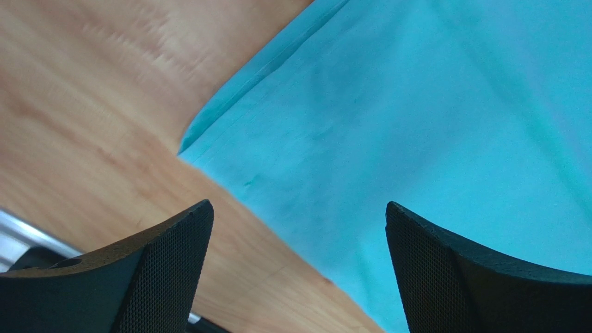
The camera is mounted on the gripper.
Which way, and how far, should the hand shift sideways to be centered on the cloth located at column 408, row 102? Measure in centimetres. Round it. Positive means right.
7
how far is the cloth located at column 408, row 102 in front of gripper along the direction its pointing
Measure in centimetres. Round it.
8
